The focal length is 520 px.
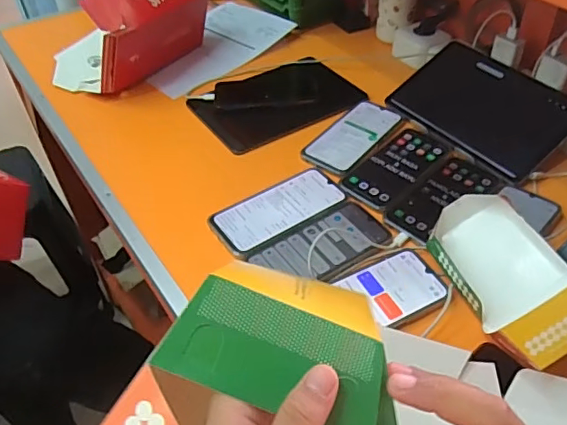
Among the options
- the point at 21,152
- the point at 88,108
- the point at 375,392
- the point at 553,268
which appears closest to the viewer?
the point at 375,392

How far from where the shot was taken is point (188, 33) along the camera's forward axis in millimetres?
937

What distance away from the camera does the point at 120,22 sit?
2.539ft

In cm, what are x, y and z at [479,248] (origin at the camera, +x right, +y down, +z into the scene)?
(21.6, 3.9, 56.2)

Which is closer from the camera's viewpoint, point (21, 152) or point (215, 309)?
point (215, 309)

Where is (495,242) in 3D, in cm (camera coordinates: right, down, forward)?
(23.0, 3.2, 55.4)

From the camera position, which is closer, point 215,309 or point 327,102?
point 215,309

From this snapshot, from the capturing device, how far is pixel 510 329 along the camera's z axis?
1.426 feet

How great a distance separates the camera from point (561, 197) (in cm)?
66.9

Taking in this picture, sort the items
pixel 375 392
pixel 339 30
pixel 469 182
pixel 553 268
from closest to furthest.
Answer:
pixel 375 392, pixel 553 268, pixel 469 182, pixel 339 30

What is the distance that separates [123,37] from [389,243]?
19.60 inches

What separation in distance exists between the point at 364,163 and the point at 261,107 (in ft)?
0.67

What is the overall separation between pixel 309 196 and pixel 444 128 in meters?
0.25

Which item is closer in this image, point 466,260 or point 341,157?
point 466,260

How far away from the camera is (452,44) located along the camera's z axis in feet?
2.74

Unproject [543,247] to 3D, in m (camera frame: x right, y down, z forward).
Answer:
(0.270, 0.036, 0.527)

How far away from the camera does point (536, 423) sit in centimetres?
44.8

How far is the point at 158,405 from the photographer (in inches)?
9.07

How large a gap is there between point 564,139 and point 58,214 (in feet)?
4.04

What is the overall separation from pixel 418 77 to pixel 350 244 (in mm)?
364

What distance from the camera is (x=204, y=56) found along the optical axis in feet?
3.16

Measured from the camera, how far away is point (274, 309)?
0.24 meters

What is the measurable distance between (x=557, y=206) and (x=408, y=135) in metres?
0.23
